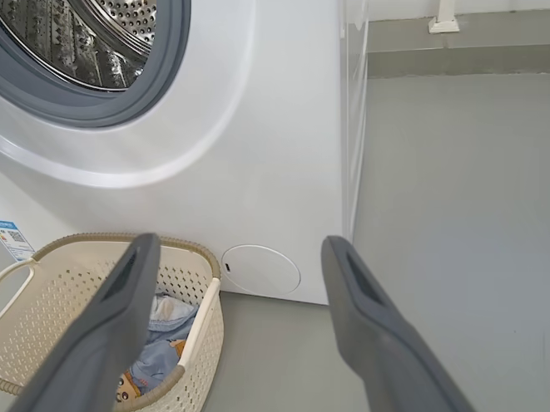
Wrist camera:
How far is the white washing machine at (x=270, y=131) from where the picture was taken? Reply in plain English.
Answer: Relative to the camera, the white washing machine at (x=270, y=131) sits at a depth of 0.38m.
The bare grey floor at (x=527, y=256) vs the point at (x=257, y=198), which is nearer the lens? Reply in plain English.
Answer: Depth-wise, of the bare grey floor at (x=527, y=256) and the point at (x=257, y=198), the nearer is the point at (x=257, y=198).
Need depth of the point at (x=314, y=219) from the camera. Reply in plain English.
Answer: The point at (x=314, y=219) is at a depth of 0.44m.
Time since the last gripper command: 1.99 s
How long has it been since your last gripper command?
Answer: It has been 1.99 s since the last gripper command.
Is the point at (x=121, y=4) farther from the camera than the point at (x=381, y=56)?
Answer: No.
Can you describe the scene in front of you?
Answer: A white front-loading washing machine stands on a plain grey floor, with its metal drum visible through the round opening. A cream plastic basket with tan trim sits in front of it, holding some clothes, including blue ones. Your two dark grey gripper fingers reach in from the bottom of the view.
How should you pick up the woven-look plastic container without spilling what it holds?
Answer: Grip it firmly by its rim or handle and keep it level as you lift.
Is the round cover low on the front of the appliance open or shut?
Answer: Shut
